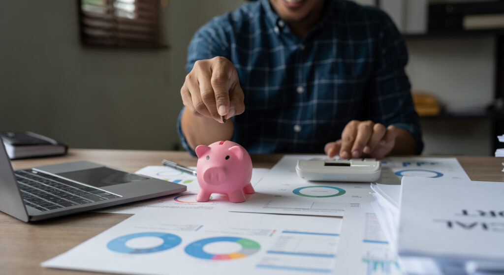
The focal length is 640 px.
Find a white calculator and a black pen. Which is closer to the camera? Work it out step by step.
White calculator: pixel (339, 169), depth ~ 84.6 cm
Black pen: pixel (178, 167), depth ~ 95.0 cm
Comparison: 84.6 < 95.0
Closer to the camera: white calculator
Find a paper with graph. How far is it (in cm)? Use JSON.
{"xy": [209, 246], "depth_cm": 62.6}
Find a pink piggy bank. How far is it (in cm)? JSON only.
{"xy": [224, 171], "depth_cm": 73.6}
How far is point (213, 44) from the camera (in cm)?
130.7
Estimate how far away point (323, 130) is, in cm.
131.4
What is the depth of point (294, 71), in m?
1.32
